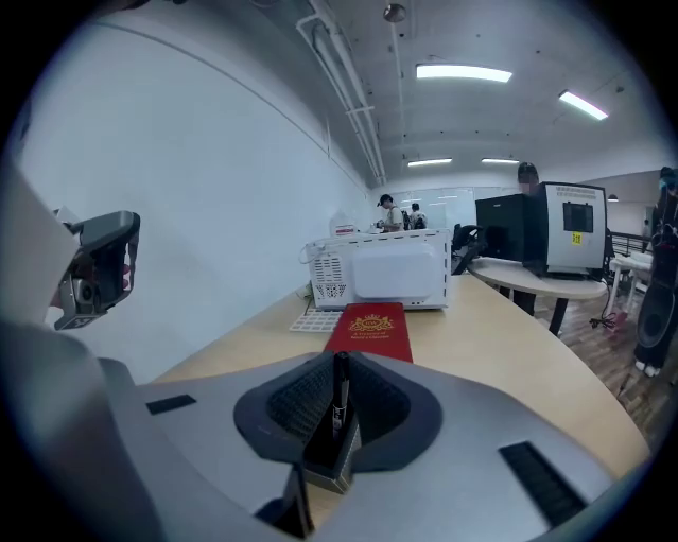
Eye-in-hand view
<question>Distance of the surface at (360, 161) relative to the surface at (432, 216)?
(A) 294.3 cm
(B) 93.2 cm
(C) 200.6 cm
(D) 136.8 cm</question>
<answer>A</answer>
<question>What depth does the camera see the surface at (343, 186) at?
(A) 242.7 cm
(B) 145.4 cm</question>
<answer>A</answer>
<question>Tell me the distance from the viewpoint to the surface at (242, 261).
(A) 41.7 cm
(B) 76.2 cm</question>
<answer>B</answer>
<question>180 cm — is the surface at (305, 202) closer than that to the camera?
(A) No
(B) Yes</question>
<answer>B</answer>
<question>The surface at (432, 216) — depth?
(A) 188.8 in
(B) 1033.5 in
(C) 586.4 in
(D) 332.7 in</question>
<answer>A</answer>
